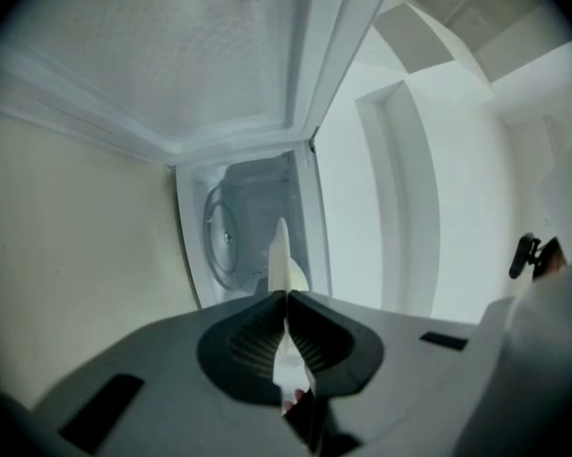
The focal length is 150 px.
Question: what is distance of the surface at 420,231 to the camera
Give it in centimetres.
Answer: 47.8 cm

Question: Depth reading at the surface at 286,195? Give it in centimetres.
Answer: 45.8 cm

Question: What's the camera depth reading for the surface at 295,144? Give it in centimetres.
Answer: 20.8 cm

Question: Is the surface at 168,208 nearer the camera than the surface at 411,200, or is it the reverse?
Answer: The surface at 168,208

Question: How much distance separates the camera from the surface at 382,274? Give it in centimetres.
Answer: 56.2 cm

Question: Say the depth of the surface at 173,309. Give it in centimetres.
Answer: 18.7 cm

